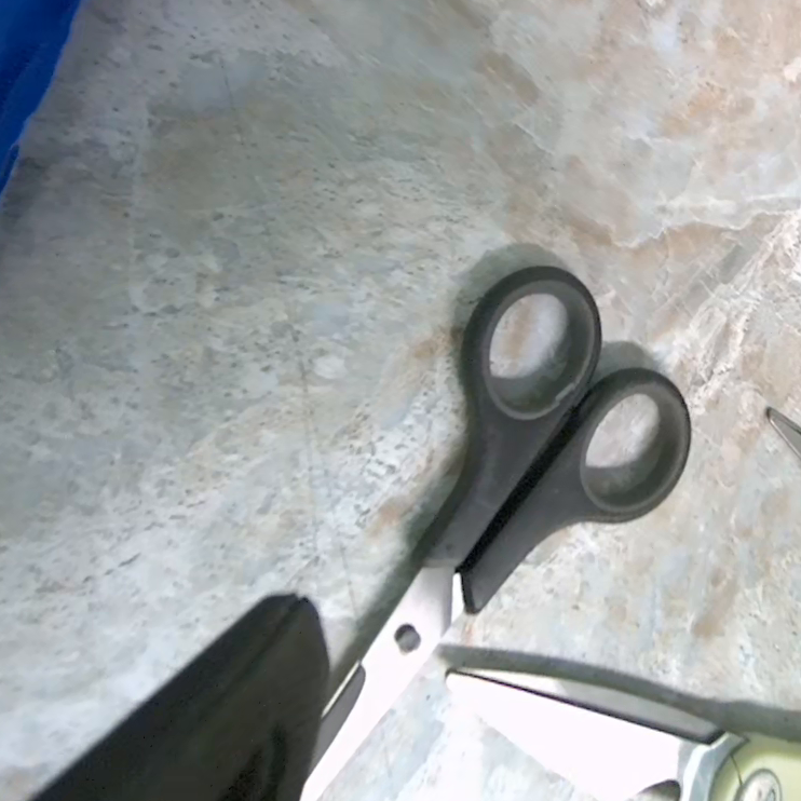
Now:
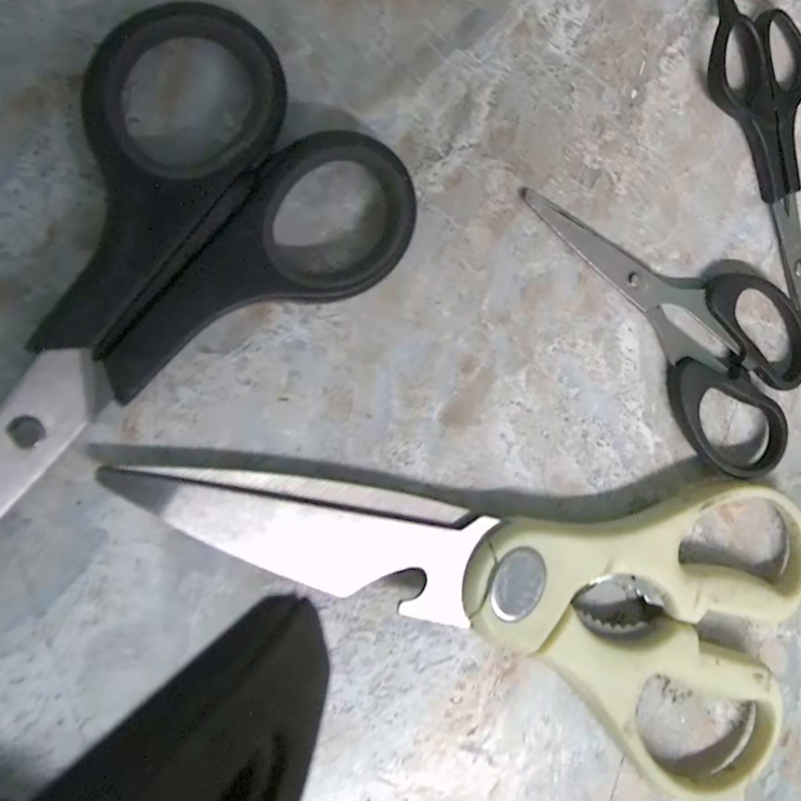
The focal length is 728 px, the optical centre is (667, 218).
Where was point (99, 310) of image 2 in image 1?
[464, 533]
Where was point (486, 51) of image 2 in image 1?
[743, 283]
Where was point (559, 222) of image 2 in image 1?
[795, 440]
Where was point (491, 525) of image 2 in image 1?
[734, 742]
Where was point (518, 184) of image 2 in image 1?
[764, 404]
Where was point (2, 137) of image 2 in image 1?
[406, 382]
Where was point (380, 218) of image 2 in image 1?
[659, 443]
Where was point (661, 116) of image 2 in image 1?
out of view
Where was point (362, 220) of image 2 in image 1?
[642, 443]
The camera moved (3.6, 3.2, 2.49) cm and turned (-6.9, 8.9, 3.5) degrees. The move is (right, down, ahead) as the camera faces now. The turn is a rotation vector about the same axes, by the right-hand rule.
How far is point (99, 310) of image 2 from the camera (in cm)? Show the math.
Match in image 1: (464, 533)
Lens distortion: small, but non-square pixels can throw off triangulation
Estimated depth ≈ 12.7 cm
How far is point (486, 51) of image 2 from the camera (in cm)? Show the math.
Match in image 1: (743, 283)
Lens distortion: small, but non-square pixels can throw off triangulation
Estimated depth ≈ 18.7 cm
